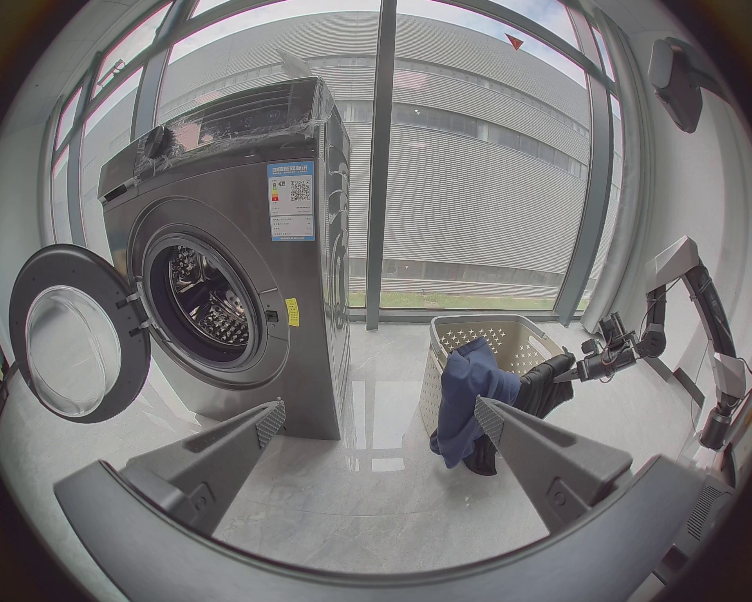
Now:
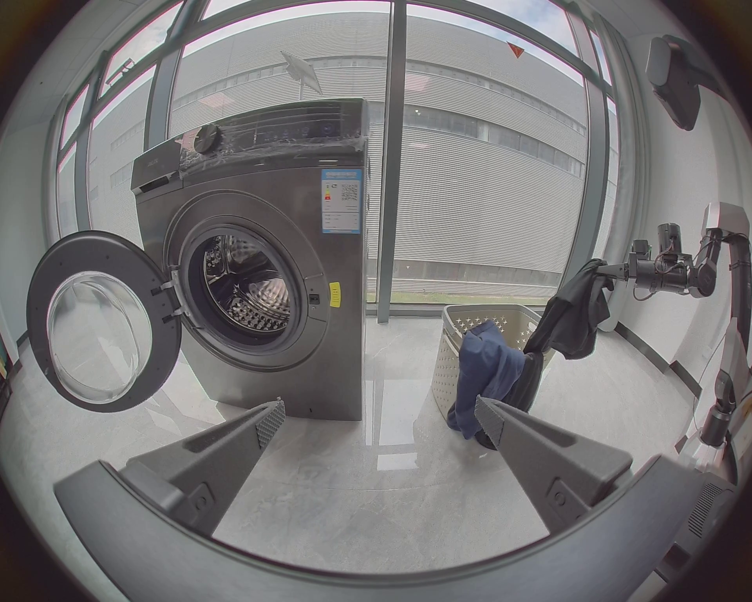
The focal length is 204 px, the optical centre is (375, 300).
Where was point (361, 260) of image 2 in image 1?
[320, 270]
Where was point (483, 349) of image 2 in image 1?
[470, 374]
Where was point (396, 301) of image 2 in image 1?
[387, 305]
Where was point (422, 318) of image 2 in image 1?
[414, 324]
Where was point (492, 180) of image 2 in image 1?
[491, 178]
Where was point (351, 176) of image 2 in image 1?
[302, 170]
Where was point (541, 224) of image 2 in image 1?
[543, 225]
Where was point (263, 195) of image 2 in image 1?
[209, 200]
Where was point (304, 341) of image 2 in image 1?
[268, 359]
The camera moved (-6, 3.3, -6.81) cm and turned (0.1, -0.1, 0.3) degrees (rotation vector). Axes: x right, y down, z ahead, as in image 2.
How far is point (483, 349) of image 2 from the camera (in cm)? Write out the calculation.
Match in image 1: (470, 374)
Lens distortion: too large to triangulate
Estimated depth ≈ 43.9 cm
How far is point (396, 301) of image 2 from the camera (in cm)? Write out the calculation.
Match in image 1: (387, 305)
Lens distortion: small
Without the rotation = (387, 305) rotated by (-0.1, 0.1, -0.3) degrees = (387, 305)
Shift in x = 387 - 396 = -9 px, too small to triangulate
Estimated depth ≈ 132.9 cm
